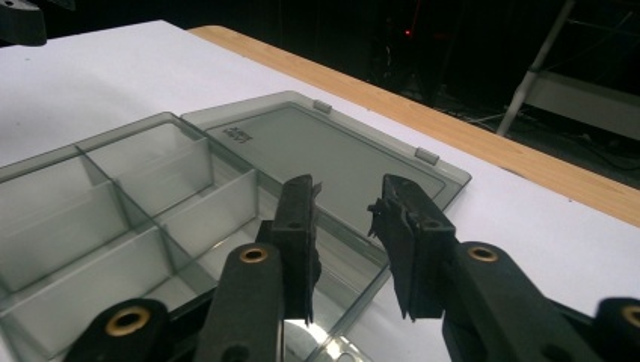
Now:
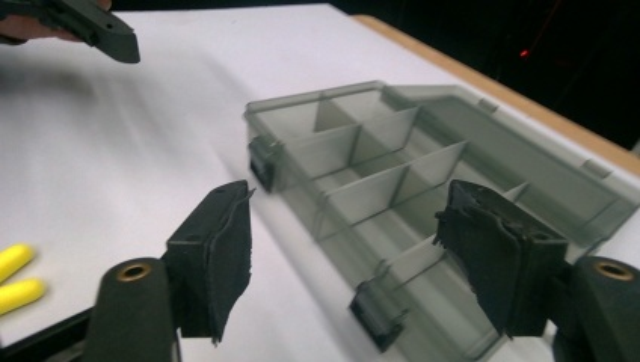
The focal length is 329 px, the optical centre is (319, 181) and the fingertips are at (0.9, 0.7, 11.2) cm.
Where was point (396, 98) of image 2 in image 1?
[189, 129]
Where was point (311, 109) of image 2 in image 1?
[75, 166]
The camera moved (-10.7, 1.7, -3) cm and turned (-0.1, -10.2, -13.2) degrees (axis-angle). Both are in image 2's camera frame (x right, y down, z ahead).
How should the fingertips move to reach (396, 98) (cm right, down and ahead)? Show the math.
In image 1: (189, 129)
Lens distortion: small
Corrected for the turn = (189, 129) rotated by (0.1, 10.2, 13.2) degrees = (267, 110)
Parallax in x = 267 - 396 = -129 px
Pixels from centre = 267 - 319 = -52 px
Depth = (focal length * move right - pixels from centre * move ahead) / parallax = (329 * (-10.7) - (-52) * (-3)) / (-129) = (-3520.3 - 156) / (-129) = -3676.3 / (-129) = 28.5 cm
Right of the camera = (x - centre x) * depth / focal length = (396 - 319) * 28.5 / 329 = 6.7 cm
Down from the camera = (y - centre y) * depth / focal length = (98 - 181) * 28.5 / 329 = -7.2 cm
From the fingertips = (right, down, depth) - fingertips = (6.7, -7.2, 28.5) - (0.9, 0.7, 11.2) = (5.8, -7.9, 17.3) cm
Is that point where the fingertips would close? no
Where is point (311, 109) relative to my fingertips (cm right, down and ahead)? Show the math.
In image 1: (75, 166)
Lens distortion: small
Corrected for the turn = (75, 166) rotated by (0.1, 10.2, 13.2) degrees = (164, 124)
Parallax in x = 164 - 311 = -147 px
Pixels from centre = 164 - 319 = -155 px
Depth = (focal length * move right - pixels from centre * move ahead) / parallax = (329 * (-10.7) - (-155) * (-3)) / (-147) = (-3520.3 - 465) / (-147) = -3985.3 / (-147) = 27.1 cm
Right of the camera = (x - centre x) * depth / focal length = (311 - 319) * 27.1 / 329 = -0.7 cm
Down from the camera = (y - centre y) * depth / focal length = (109 - 181) * 27.1 / 329 = -5.9 cm
From the fingertips = (right, down, depth) - fingertips = (-0.7, -5.9, 27.1) - (0.9, 0.7, 11.2) = (-1.6, -6.6, 15.9) cm
Is that point where the fingertips would close? no
